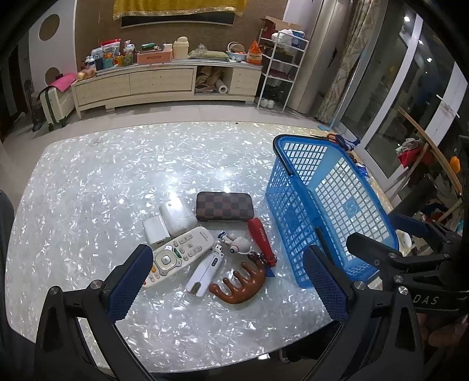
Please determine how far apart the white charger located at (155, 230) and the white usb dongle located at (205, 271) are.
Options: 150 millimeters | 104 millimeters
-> 104 millimeters
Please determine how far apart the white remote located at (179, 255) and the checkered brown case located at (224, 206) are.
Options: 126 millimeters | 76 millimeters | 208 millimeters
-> 126 millimeters
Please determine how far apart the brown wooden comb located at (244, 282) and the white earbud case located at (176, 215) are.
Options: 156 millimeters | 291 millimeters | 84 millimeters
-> 156 millimeters
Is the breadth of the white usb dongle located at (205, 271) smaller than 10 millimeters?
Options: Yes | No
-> No
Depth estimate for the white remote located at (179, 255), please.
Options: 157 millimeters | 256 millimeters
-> 256 millimeters
